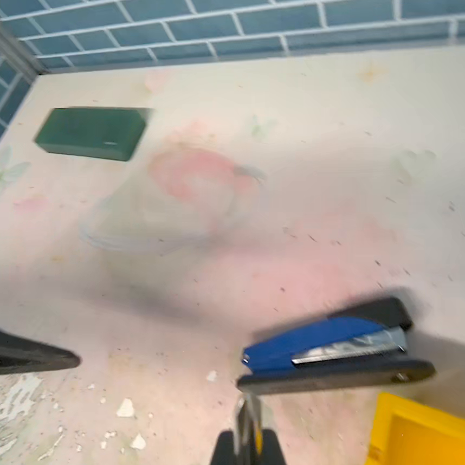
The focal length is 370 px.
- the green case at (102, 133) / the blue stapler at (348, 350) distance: 46.2 centimeters
